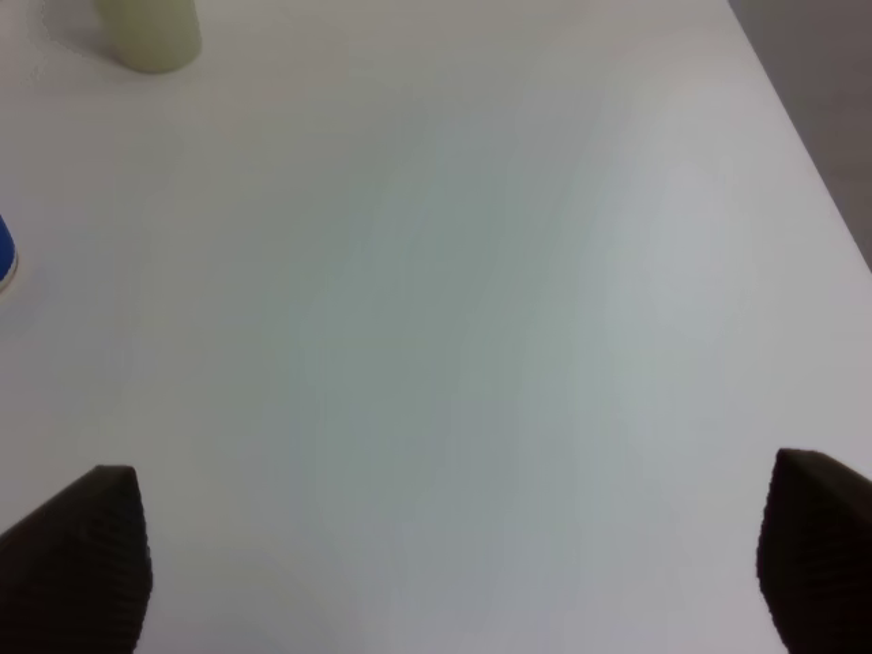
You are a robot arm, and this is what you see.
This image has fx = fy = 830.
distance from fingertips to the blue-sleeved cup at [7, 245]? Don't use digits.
Fourteen inches.
